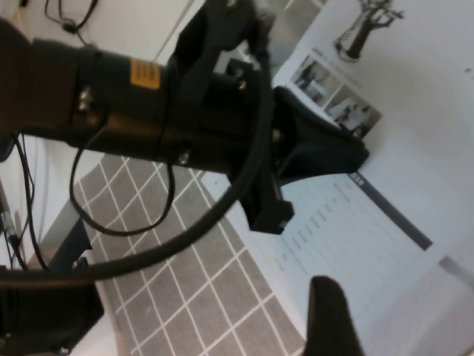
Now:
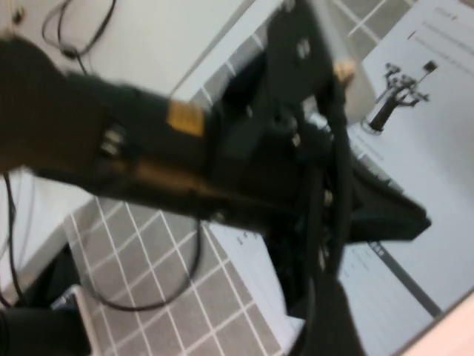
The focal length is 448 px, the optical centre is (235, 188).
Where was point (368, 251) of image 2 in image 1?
[348, 182]
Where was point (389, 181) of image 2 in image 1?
[366, 109]
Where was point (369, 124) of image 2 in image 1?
[346, 52]
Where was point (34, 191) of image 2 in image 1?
[48, 167]
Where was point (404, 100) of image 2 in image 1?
[379, 21]
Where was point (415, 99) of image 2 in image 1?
[389, 19]
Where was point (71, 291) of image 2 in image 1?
[83, 255]
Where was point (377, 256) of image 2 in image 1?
[357, 186]
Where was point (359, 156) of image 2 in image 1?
[337, 88]
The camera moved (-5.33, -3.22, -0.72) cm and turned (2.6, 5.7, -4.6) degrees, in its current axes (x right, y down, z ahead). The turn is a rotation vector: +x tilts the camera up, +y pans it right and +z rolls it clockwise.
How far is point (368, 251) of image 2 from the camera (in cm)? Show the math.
Match in image 1: (348, 182)
Lens distortion: small
Corrected for the turn = (348, 182) rotated by (-2.6, -5.7, 4.6) degrees = (301, 209)
Parallax in x = 301 - 368 = -67 px
Pixels from centre = 301 - 235 = 66 px
Depth = (focal length · move right - pixels from centre · move ahead) / parallax = (448 · (-5.33) - 66 · (-0.72)) / (-67) = (-2387.84 - (-47.52)) / (-67) = -2340.32 / (-67) = 34.9 cm
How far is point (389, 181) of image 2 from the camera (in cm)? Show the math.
Match in image 1: (366, 109)
Lens distortion: small
Corrected for the turn = (366, 109) rotated by (-2.6, -5.7, 4.6) degrees = (323, 140)
Parallax in x = 323 - 389 = -66 px
Pixels from centre = 323 - 235 = 88 px
Depth = (focal length · move right - pixels from centre · move ahead) / parallax = (448 · (-5.33) - 88 · (-0.72)) / (-66) = (-2387.84 - (-63.36)) / (-66) = -2324.48 / (-66) = 35.2 cm
